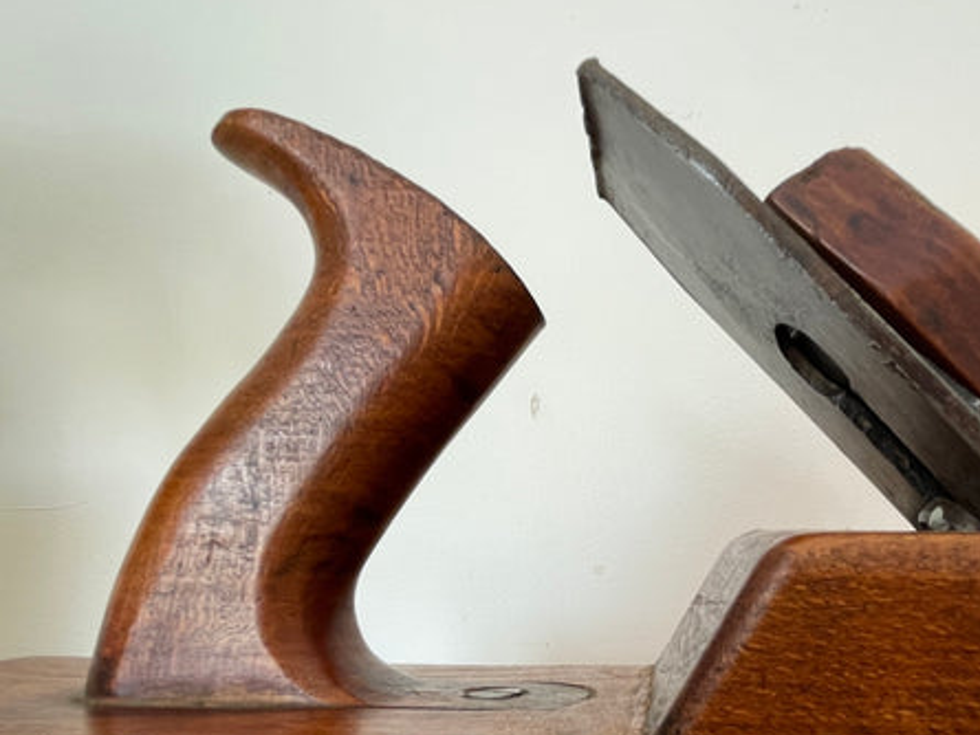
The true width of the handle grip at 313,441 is 37 mm.
